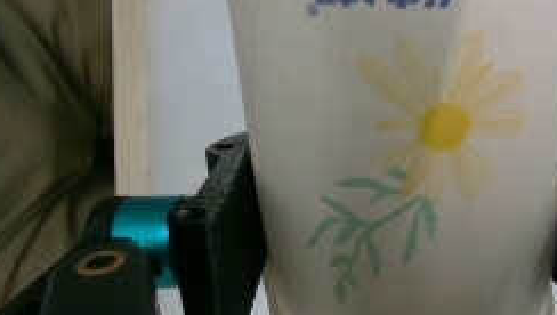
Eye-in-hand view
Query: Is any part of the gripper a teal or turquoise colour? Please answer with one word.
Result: Yes
Query: Give the 3D distance separating the spot at pixel (176, 238) and the thin white flower-printed paper cup located at (414, 149). Report lengths in centimeters. Format: JSON
Result: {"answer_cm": 3.7}
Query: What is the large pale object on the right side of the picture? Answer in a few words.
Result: a white cup with a flower print
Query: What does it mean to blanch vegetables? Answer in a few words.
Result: boil briefly, then chill in ice water
Query: Tell me how far into the scene the thin white flower-printed paper cup located at (414, 149) sits, measured from the camera. Report lengths in centimeters. Format: JSON
Result: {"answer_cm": 7.0}
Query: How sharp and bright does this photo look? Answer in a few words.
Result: slightly blurry and rather dim
